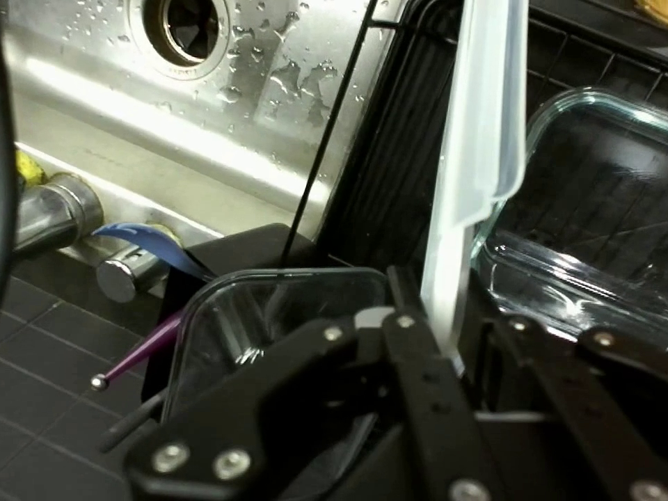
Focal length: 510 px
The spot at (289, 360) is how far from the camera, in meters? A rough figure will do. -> 0.11
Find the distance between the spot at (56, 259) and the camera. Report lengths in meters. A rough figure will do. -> 0.53
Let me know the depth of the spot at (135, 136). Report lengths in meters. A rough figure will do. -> 0.57
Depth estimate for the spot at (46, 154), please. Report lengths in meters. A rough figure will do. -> 0.49
